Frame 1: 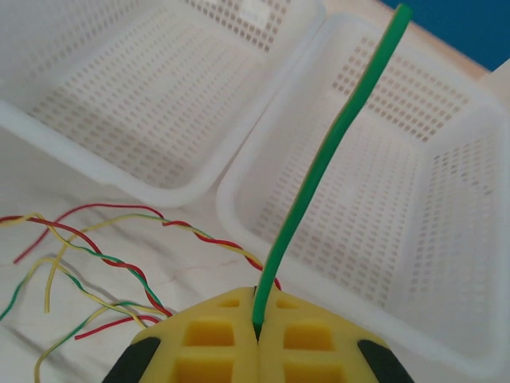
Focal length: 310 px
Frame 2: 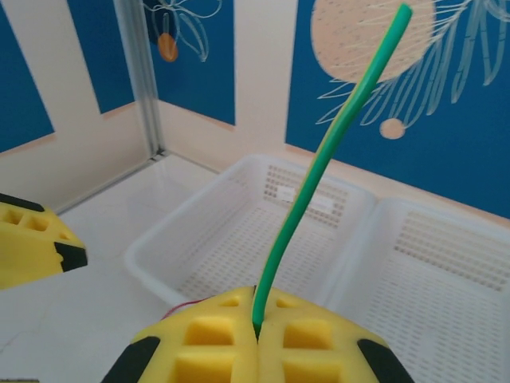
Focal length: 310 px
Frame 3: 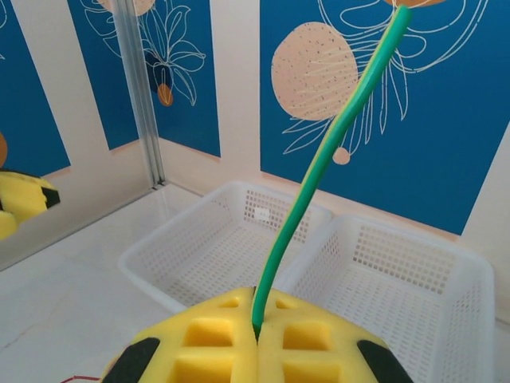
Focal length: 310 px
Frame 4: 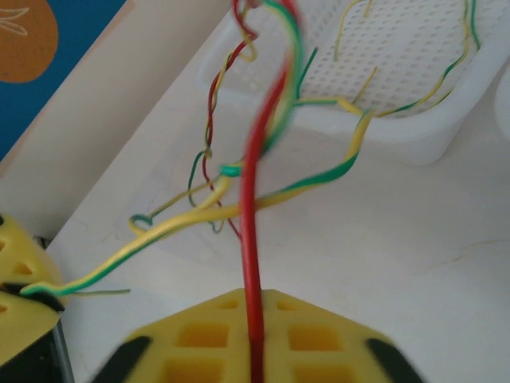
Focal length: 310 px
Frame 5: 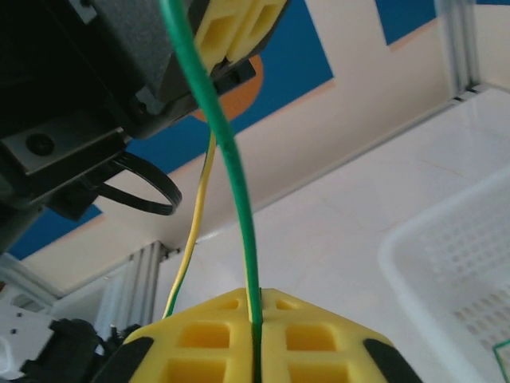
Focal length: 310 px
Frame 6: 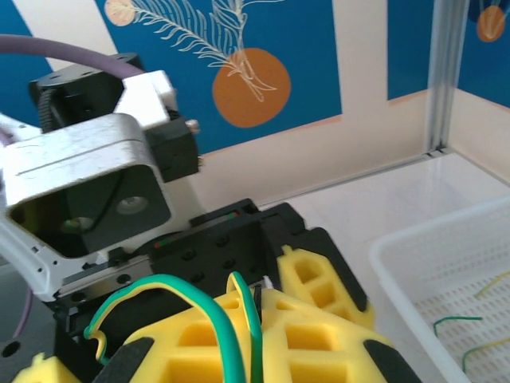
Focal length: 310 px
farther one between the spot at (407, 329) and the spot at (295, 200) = The spot at (295, 200)
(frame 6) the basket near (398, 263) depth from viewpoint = 423 mm
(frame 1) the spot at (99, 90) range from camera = 361 mm
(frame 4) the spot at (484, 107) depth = 247 mm
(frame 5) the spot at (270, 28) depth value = 92 mm
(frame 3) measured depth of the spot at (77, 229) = 803 mm
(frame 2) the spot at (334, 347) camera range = 62 mm
